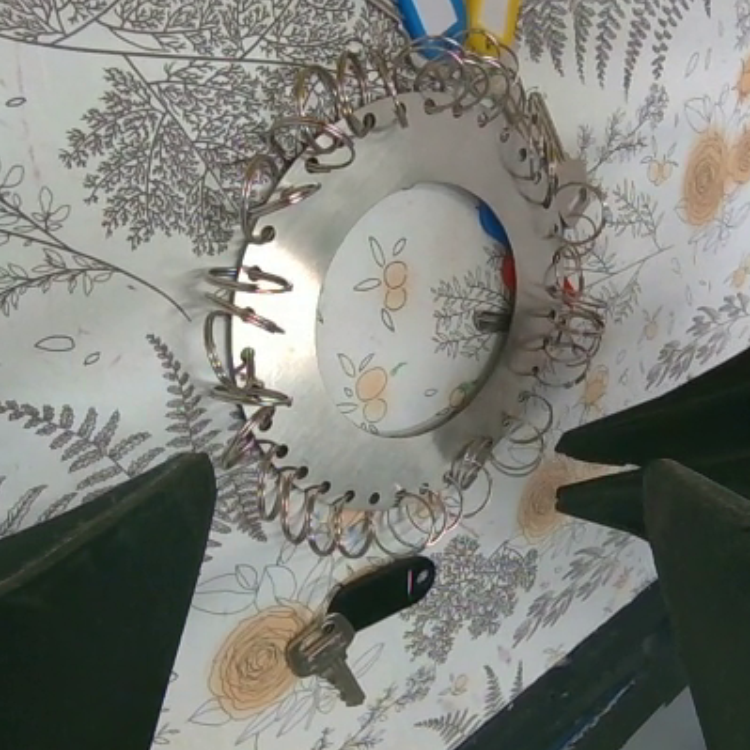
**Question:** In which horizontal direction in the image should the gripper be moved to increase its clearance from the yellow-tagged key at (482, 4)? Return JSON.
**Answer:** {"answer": "left"}

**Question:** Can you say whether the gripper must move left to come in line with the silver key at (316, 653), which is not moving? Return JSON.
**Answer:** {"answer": true}

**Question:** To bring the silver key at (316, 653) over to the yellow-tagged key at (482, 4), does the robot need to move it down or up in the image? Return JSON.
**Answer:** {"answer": "up"}

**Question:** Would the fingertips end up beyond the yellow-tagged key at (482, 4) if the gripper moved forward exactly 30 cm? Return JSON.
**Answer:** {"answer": true}

